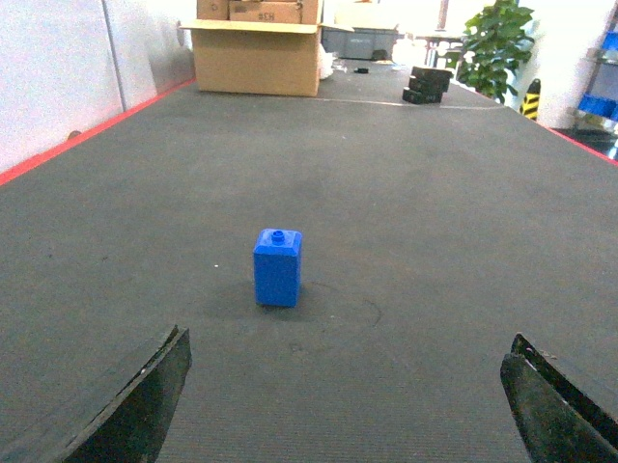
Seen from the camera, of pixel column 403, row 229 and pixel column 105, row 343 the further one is pixel column 403, row 229.
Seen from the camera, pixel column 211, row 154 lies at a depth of 0.864 m.
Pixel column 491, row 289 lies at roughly 0.467 m from the camera.
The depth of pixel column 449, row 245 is 0.558 m.
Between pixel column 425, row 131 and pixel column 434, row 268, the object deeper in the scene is pixel column 425, row 131.
